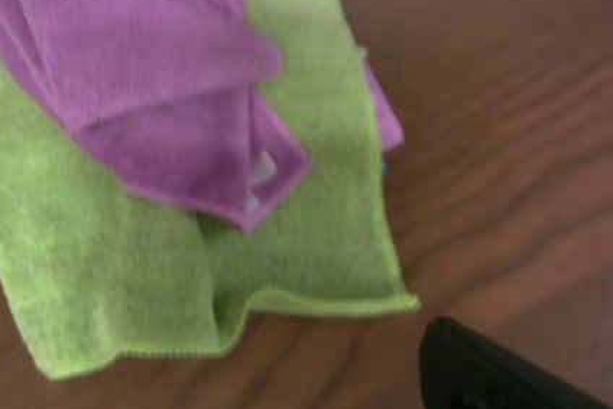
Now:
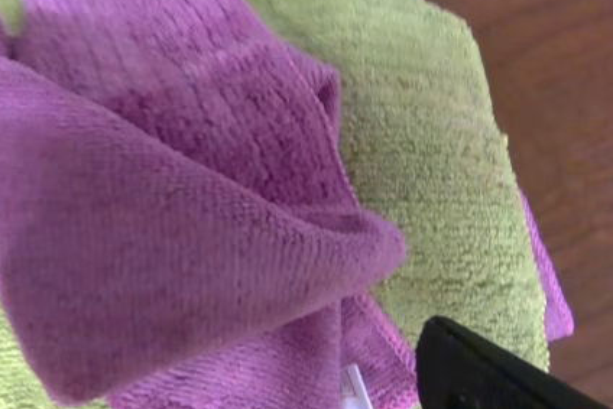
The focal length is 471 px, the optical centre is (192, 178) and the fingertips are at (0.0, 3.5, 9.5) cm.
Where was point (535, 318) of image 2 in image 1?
[368, 110]
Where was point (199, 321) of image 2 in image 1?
[160, 67]
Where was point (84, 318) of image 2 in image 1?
[94, 62]
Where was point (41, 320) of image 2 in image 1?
[70, 61]
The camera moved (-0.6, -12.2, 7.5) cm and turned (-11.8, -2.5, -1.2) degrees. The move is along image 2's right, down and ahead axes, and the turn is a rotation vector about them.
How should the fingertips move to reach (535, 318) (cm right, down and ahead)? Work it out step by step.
Same point in image 1: (368, 110)
Lens distortion: small
Corrected for the turn = (368, 110) rotated by (11.8, 2.5, 1.2) degrees = (405, 8)
Shift in y = 8 - 318 = -310 px
Pixels from centre = 8 - 178 = -170 px
Depth = (focal length · move down - pixels from centre · move ahead) / shift = (471 · (-12.2) - (-170) · 7.5) / (-310) = (-5746.2 - (-1275)) / (-310) = -4471.2 / (-310) = 14.4 cm
Right of the camera ≈ 10.6 cm
Down from the camera ≈ 4.4 cm
From the fingertips = (right, down, depth) - fingertips = (10.6, 4.4, 14.4) - (0.0, 3.5, 9.5) = (10.6, 0.9, 4.9) cm
If I closed now, would that point be between the fingertips? no
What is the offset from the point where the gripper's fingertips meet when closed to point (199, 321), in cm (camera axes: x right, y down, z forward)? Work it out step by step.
Same point in image 1: (160, 67)
Lens distortion: small
Corrected for the turn = (160, 67) rotated by (11.8, 2.5, 1.2) degrees = (183, -42)
Shift in y = -42 - 321 = -363 px
Pixels from centre = -42 - 178 = -220 px
Depth = (focal length · move down - pixels from centre · move ahead) / shift = (471 · (-12.2) - (-220) · 7.5) / (-363) = (-5746.2 - (-1650)) / (-363) = -4096.2 / (-363) = 11.3 cm
Right of the camera = (x - centre x) · depth / focal length = (199 - 192) · 11.3 / 471 = 0.2 cm
Down from the camera = (y - centre y) · depth / focal length = (321 - 178) · 11.3 / 471 = 3.4 cm
From the fingertips = (right, down, depth) - fingertips = (0.2, 3.4, 11.3) - (0.0, 3.5, 9.5) = (0.2, -0.1, 1.8) cm
If I closed now, would that point be between the fingertips? no
